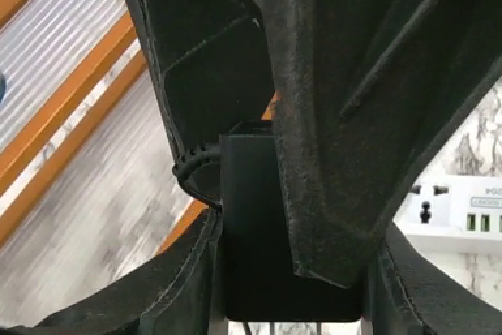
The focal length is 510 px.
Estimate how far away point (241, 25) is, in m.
0.154
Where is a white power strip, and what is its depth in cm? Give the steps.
Position in the image: (450, 214)
Endpoints: (467, 252), (470, 177)
Span in pixels = sqrt((470 - 467)**2 + (252 - 177)**2) = 75 px
Physical span ~ 5.4 cm
Distance from the camera = focal length * physical span / span in pixels = 510 * 5.4 / 75 = 36.7 cm
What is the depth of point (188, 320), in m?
0.088
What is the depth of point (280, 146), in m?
0.098
